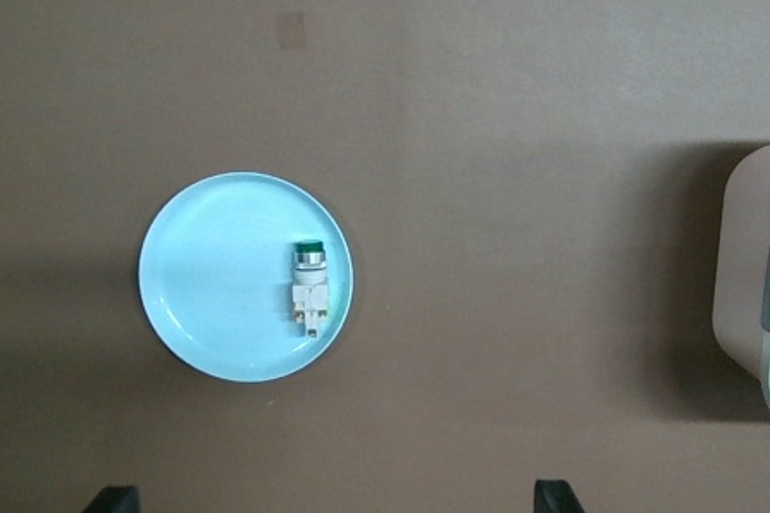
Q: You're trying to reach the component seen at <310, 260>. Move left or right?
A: Looks like left.
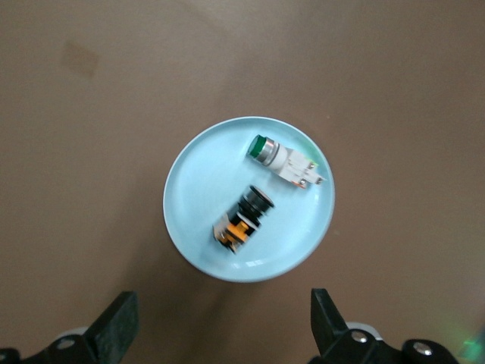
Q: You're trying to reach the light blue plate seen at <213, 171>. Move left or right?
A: Looks like left.
